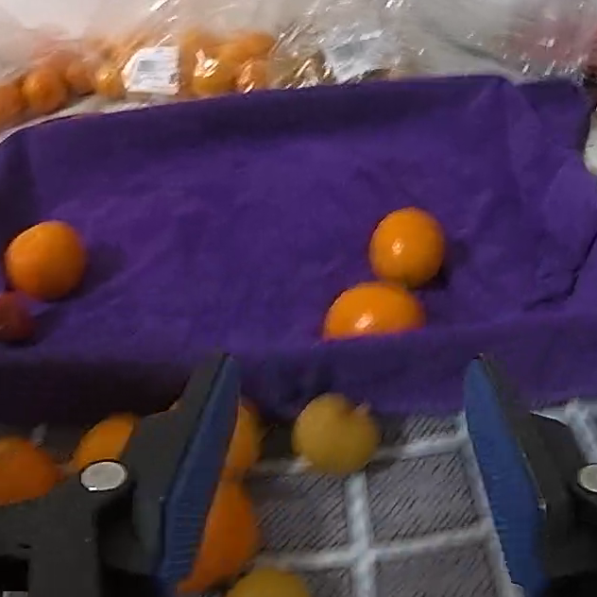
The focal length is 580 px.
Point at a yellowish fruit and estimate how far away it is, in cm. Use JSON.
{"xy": [332, 434], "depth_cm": 17.9}
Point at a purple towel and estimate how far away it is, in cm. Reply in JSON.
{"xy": [228, 216], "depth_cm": 30.3}
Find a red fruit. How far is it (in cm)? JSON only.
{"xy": [8, 318], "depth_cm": 22.5}
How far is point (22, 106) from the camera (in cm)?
44.4
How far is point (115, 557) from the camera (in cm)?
6.1
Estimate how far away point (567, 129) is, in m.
0.343
